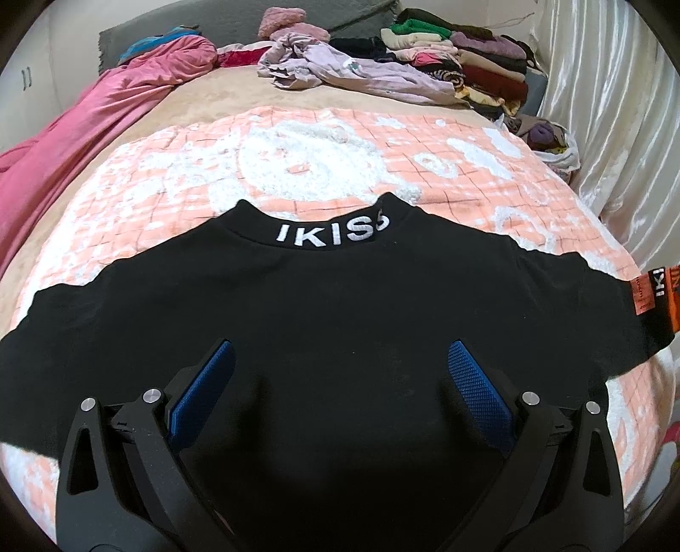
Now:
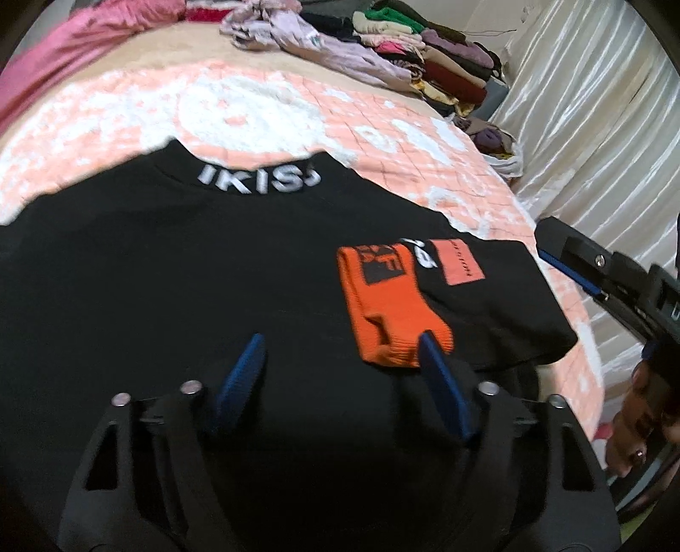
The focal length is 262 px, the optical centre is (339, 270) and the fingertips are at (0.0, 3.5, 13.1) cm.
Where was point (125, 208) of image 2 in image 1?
[209, 272]
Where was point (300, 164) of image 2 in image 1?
[370, 212]
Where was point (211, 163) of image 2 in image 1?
[284, 219]
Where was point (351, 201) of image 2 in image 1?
[422, 241]
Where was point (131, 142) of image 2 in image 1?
[201, 203]
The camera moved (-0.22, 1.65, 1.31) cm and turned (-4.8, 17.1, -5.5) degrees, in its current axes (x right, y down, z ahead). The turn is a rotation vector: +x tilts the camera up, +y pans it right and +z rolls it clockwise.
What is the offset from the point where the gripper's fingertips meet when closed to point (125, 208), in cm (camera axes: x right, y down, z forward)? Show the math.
Same point in image 1: (209, 272)
Lens distortion: too large to triangulate
Depth by eye ≈ 11.8 cm
Right of the camera ≈ -13.2 cm
Down from the camera ≈ -3.8 cm
Offset = (right, down, depth) - fingertips = (-13.2, -3.8, 11.8) - (0.0, 3.5, 13.1) = (-13.2, -7.3, -1.3) cm
Would closing now pinch that exact spot? no
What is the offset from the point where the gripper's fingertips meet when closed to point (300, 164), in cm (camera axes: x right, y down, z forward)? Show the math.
Same point in image 1: (370, 212)
Lens distortion: too large to triangulate
Depth by eye ≈ 18.6 cm
Right of the camera ≈ -3.0 cm
Down from the camera ≈ -8.0 cm
Offset = (right, down, depth) - fingertips = (-3.0, -8.0, 18.6) - (0.0, 3.5, 13.1) = (-3.0, -11.5, 5.5) cm
Would closing now pinch that exact spot? no
